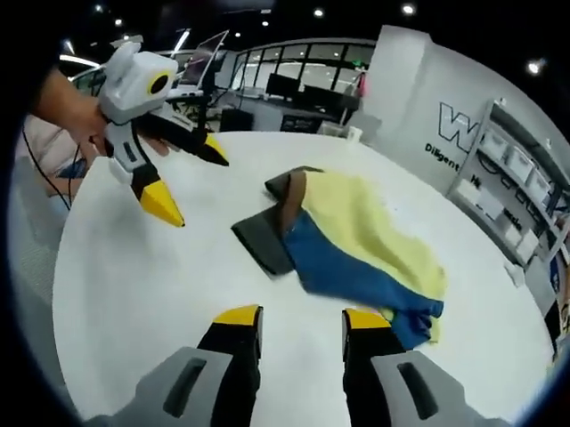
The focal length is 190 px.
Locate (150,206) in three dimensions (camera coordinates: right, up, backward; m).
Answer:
(-0.111, 0.012, -0.112)

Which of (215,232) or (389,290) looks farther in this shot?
(215,232)

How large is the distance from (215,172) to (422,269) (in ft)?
1.178

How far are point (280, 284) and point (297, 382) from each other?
0.096m

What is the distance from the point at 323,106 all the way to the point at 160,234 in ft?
9.731

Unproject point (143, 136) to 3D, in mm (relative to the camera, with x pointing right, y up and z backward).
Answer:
(-172, 98, -145)

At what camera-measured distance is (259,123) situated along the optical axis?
84.42 inches

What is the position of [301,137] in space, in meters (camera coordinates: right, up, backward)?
(0.022, 0.321, -0.662)

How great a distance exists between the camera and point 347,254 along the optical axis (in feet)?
0.685

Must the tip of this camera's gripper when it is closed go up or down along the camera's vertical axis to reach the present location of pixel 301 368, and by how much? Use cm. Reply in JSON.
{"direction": "down", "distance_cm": 6.1}

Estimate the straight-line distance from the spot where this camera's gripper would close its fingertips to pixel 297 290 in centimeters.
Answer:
5.0

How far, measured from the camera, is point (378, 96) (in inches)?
73.84

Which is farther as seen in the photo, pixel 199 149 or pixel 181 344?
pixel 199 149

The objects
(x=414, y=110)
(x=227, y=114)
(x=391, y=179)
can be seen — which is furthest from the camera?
(x=227, y=114)

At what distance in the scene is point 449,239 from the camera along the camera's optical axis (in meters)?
0.356

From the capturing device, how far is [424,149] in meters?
1.880

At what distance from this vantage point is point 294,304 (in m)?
0.163

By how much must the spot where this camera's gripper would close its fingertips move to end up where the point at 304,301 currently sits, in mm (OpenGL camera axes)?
(-3, -20, -41)

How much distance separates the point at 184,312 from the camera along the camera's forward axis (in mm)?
126

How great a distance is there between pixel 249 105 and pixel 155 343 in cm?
272.6

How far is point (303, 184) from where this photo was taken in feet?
0.744

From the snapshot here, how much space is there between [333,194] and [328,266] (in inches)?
4.07

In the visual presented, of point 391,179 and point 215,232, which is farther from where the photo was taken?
point 391,179

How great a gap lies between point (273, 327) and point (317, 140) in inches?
27.78

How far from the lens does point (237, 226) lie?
0.217 m

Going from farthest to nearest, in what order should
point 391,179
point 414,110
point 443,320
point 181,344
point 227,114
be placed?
point 227,114 → point 414,110 → point 391,179 → point 443,320 → point 181,344

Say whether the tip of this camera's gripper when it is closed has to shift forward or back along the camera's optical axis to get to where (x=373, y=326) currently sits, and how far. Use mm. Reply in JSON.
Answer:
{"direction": "back", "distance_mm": 52}
